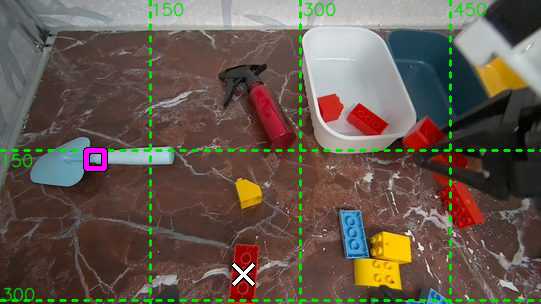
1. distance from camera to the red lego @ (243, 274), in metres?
0.287 m
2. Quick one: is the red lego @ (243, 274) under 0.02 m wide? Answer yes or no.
no
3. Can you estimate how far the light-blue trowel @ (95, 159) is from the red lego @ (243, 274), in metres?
0.258 m
